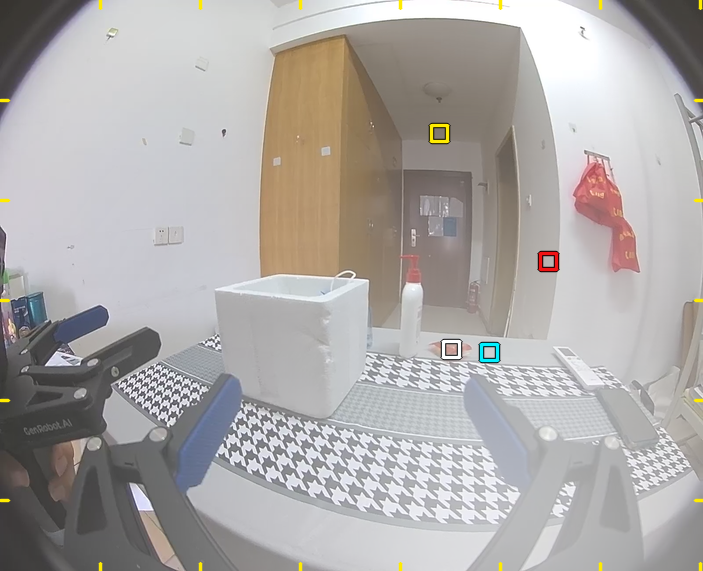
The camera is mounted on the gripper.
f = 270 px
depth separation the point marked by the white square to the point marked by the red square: 29 inches.
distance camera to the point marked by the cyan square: 21 inches.
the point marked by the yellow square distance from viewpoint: 125 inches.
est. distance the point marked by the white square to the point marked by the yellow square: 149 inches.
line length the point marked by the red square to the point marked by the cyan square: 46 inches.
